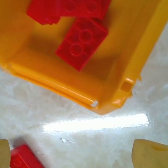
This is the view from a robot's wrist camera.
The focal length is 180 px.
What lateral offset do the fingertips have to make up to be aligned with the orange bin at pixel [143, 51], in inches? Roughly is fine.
right 2
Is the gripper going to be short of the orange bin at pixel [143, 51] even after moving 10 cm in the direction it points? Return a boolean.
false
